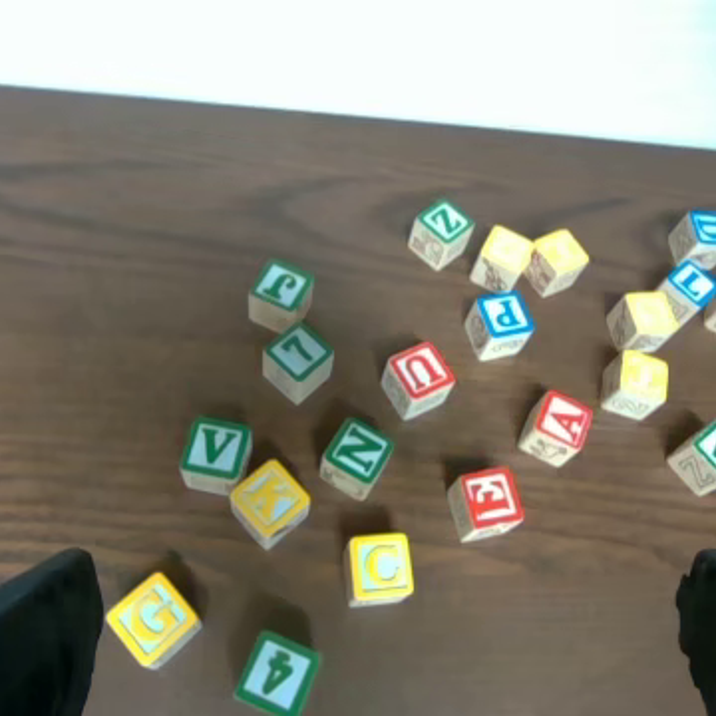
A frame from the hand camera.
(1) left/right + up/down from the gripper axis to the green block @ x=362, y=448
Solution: Left by 12 millimetres; down by 123 millimetres
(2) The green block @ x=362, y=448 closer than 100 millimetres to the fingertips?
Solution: No
